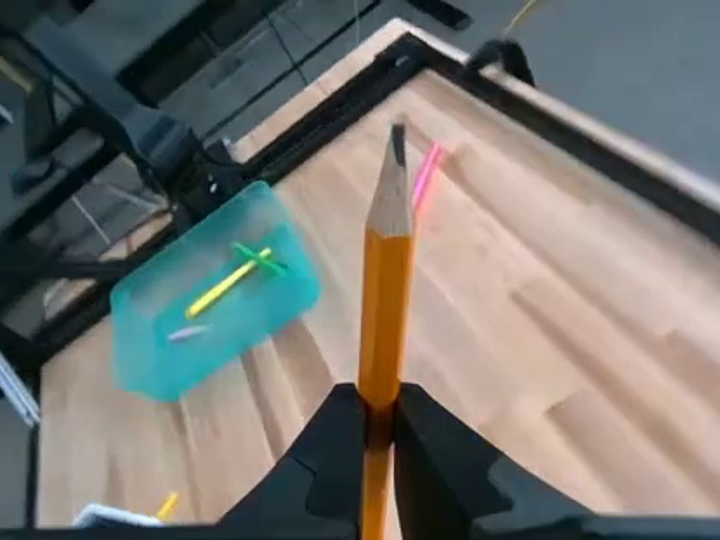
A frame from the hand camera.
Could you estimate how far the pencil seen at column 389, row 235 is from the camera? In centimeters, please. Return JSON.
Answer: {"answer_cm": 8.3}
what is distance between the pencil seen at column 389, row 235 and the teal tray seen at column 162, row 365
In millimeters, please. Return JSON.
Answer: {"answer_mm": 654}
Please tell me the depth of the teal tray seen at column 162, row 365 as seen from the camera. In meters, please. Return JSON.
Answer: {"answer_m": 0.696}
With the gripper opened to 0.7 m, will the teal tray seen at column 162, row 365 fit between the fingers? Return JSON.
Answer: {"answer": true}
